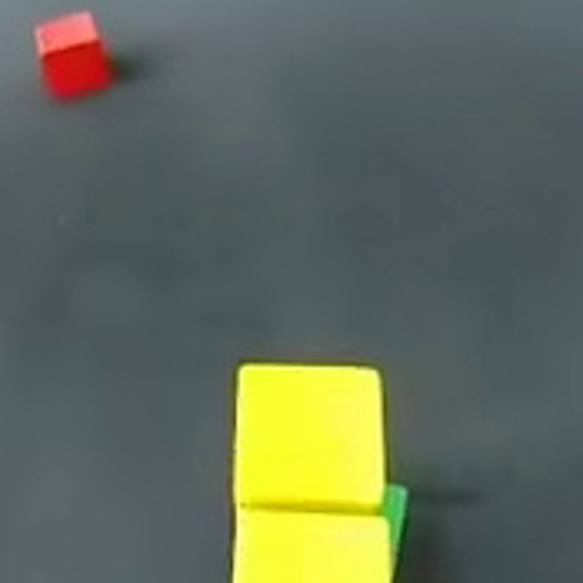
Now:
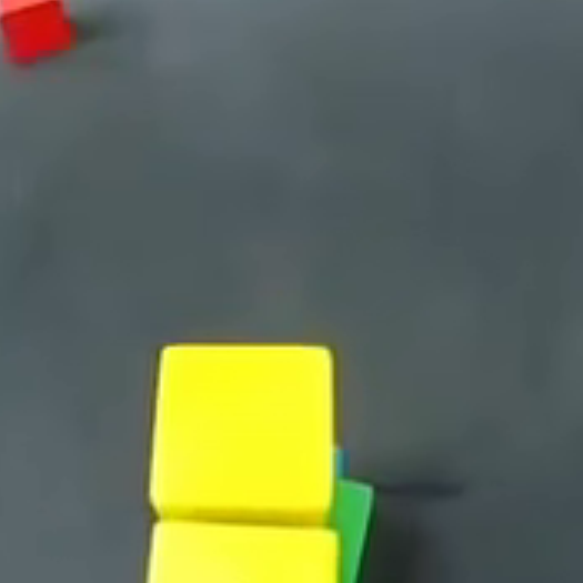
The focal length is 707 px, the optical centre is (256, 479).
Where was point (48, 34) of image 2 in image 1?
[88, 74]
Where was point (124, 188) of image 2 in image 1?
[157, 219]
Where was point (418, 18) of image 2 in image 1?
[427, 60]
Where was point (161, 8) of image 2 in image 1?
[186, 48]
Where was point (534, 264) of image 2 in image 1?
[536, 292]
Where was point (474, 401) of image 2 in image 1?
[482, 417]
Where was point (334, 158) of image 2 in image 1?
[351, 193]
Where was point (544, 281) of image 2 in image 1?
[545, 307]
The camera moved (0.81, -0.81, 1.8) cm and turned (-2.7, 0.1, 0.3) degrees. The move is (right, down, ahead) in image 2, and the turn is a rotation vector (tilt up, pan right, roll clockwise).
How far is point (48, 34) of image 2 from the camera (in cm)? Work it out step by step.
In image 1: (88, 74)
Lens distortion: too large to triangulate
Depth by eye ≈ 26.6 cm
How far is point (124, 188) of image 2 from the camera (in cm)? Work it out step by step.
In image 1: (157, 219)
Lens distortion: too large to triangulate
Depth by eye ≈ 24.5 cm
